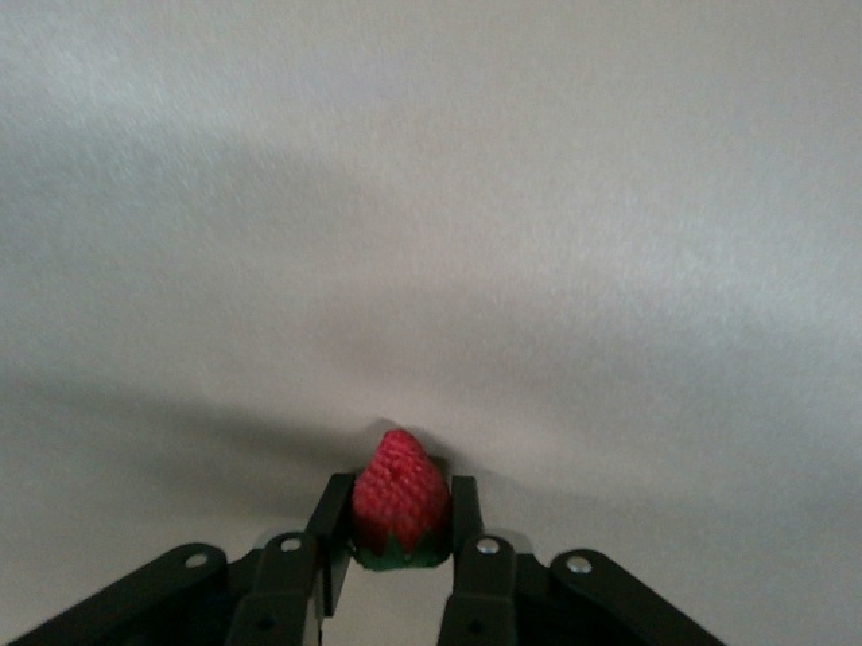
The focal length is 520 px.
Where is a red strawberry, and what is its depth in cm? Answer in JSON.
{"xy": [402, 501], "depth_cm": 14.0}
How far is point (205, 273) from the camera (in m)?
0.147
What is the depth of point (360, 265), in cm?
14.9
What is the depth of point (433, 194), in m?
0.146
